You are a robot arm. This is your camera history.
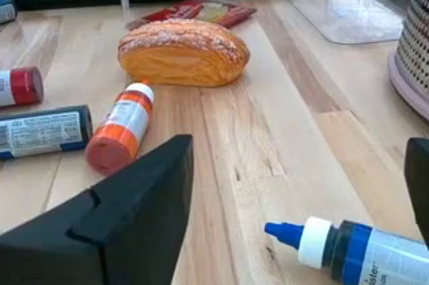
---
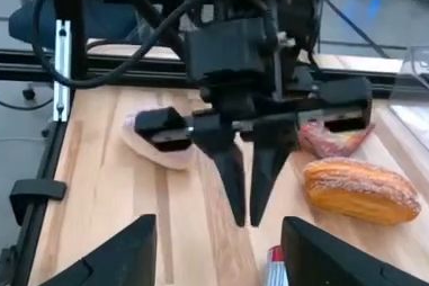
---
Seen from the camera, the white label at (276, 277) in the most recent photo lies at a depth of 364 millimetres.
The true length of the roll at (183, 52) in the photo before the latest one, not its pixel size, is 135 millimetres.
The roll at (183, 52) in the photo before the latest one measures 68 millimetres across.
